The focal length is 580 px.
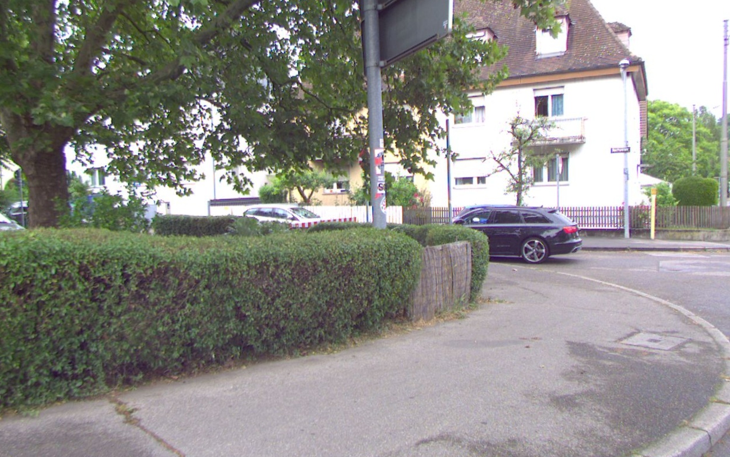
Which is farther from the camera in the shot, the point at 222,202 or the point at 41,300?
the point at 222,202

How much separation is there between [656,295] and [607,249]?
10438 mm

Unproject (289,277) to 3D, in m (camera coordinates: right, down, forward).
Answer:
(-0.64, 0.40, 4.91)

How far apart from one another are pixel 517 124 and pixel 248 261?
20601 mm

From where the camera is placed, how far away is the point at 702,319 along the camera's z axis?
7.67 metres

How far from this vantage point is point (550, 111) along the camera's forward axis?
87.5ft

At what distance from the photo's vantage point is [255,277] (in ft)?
15.4

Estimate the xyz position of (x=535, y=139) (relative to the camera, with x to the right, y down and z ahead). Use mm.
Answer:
(7364, -3711, 25838)

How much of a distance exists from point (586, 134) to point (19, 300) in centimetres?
2553

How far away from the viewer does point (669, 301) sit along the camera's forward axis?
904 centimetres

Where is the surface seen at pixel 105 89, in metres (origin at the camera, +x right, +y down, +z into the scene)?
(-3.28, -1.69, 7.15)

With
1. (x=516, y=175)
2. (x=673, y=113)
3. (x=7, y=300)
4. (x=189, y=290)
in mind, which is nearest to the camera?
(x=7, y=300)

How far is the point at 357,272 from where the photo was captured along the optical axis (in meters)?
5.52

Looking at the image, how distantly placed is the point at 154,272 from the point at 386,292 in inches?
102

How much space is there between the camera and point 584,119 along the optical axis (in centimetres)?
2505

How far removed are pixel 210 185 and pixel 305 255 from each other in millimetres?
31740

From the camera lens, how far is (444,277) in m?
7.45

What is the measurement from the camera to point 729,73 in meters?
29.2

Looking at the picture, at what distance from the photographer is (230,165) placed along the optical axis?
12.9 metres

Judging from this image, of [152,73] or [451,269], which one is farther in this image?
[152,73]

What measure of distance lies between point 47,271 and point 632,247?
19249 millimetres

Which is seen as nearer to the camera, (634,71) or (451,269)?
(451,269)

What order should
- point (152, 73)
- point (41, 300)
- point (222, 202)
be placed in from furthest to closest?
point (222, 202), point (152, 73), point (41, 300)
